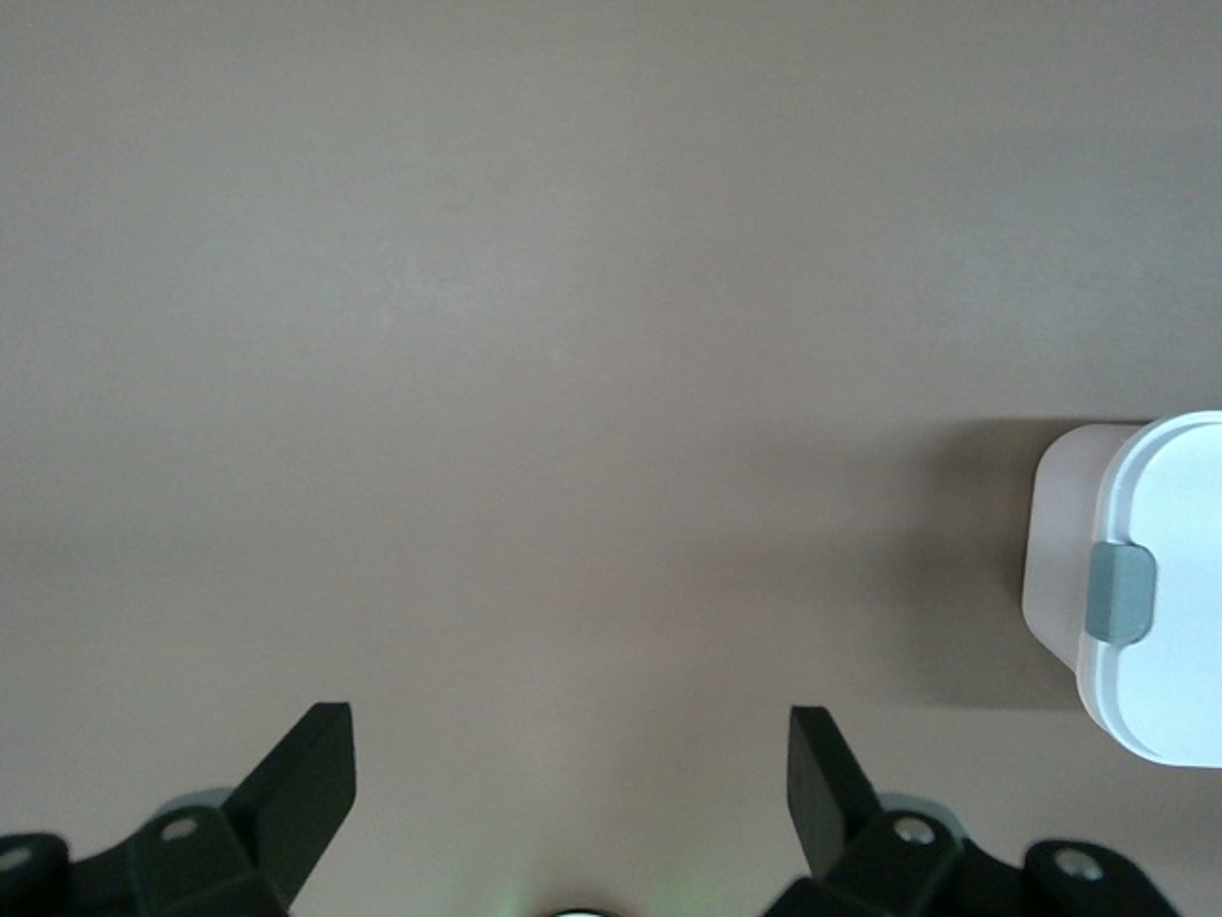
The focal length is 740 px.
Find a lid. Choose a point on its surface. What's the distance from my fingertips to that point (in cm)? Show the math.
Where the fingertips would meet: at (570, 746), depth ≈ 16.4 cm
Lid: at (1152, 639), depth ≈ 48.9 cm
Forward = object depth − fingertip depth = 48.9 − 16.4 = 32.5 cm
Right of the fingertips ≈ 36.8 cm
Down from the fingertips ≈ 5.3 cm
Total distance = √(forward² + right² + down²) = √(32.5² + 36.8² + 5.3²) = 49.4 cm
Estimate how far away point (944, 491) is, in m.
0.636
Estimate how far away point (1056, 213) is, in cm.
59.9
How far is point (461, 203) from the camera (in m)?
0.611
